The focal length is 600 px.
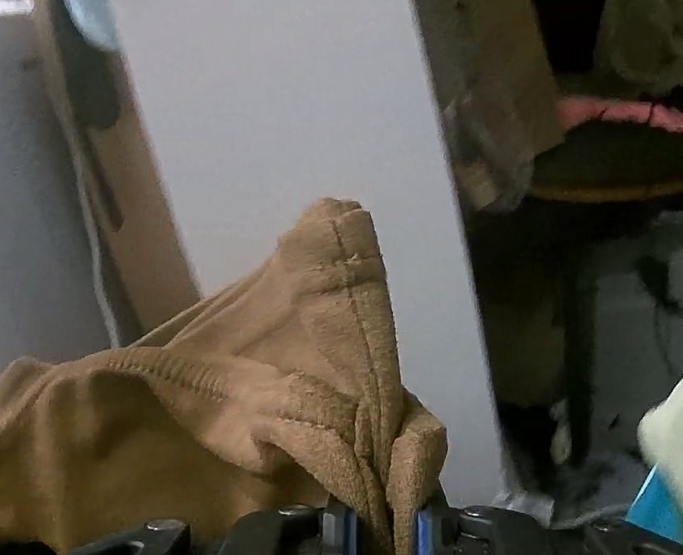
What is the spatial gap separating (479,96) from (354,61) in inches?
5.56

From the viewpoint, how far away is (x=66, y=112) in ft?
2.54

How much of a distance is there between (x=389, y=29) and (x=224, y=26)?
0.13 meters

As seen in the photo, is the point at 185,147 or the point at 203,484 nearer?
the point at 203,484

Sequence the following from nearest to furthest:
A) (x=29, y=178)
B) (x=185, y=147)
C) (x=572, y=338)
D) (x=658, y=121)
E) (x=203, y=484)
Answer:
(x=203, y=484) < (x=185, y=147) < (x=658, y=121) < (x=572, y=338) < (x=29, y=178)

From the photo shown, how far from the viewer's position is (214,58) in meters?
0.45

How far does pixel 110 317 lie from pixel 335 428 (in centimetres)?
85.1

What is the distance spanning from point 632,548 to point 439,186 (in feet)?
1.41

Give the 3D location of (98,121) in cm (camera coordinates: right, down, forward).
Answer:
(-33.7, -22.0, 76.9)

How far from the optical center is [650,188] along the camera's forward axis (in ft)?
1.84

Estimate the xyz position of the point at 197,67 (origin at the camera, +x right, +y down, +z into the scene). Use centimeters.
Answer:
(-11.7, -17.0, 45.7)

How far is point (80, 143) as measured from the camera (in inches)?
30.66

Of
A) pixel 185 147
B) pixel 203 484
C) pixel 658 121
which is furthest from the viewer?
pixel 658 121

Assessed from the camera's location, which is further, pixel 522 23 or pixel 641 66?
pixel 641 66

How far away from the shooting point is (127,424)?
7.14 inches

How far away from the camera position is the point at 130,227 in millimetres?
823

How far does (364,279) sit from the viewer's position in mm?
133

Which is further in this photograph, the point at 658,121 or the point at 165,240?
the point at 165,240

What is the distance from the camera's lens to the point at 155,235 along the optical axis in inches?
32.61

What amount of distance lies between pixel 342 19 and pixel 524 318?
0.51m

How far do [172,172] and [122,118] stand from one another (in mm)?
345

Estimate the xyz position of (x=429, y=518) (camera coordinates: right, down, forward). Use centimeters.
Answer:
(1.5, 4.1, 9.6)

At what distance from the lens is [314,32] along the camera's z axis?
443 mm
